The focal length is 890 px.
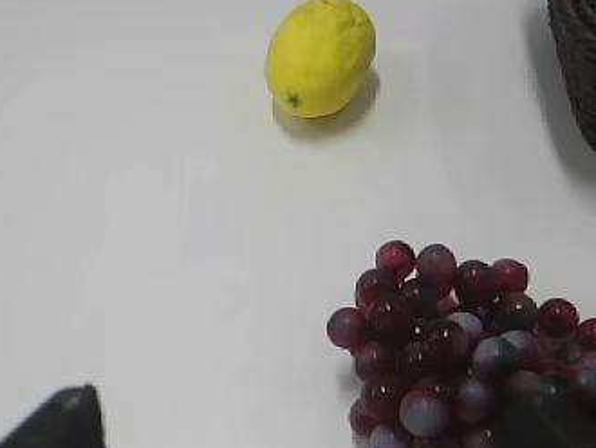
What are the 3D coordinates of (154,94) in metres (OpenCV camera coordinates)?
(-0.087, -0.078, 0.536)

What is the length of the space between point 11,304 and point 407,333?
0.662 feet

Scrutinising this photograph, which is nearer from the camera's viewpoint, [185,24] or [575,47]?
[575,47]

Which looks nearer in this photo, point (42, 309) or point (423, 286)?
point (423, 286)

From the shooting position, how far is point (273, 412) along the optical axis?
38.3cm

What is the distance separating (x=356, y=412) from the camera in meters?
0.355

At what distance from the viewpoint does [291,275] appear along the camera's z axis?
43.4 centimetres

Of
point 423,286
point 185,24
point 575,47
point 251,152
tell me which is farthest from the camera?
point 185,24

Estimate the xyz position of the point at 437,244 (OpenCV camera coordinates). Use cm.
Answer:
(6.4, 1.0, 41.0)

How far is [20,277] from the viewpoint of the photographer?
445 millimetres

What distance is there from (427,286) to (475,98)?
187mm

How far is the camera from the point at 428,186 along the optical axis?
0.468m

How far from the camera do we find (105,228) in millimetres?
464

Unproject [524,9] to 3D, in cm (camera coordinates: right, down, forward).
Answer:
(14.4, -13.6, 56.9)

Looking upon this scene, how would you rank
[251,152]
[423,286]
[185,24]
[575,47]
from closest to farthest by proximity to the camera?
1. [423,286]
2. [575,47]
3. [251,152]
4. [185,24]

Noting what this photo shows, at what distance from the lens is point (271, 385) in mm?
393

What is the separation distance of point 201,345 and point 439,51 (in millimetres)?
249

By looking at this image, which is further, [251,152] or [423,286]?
[251,152]

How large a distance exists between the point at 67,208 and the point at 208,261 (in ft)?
0.291

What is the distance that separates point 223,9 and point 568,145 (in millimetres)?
247

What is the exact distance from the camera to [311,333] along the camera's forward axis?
1.343 feet

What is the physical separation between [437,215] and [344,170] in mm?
59

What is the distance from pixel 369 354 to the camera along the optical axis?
35.0cm
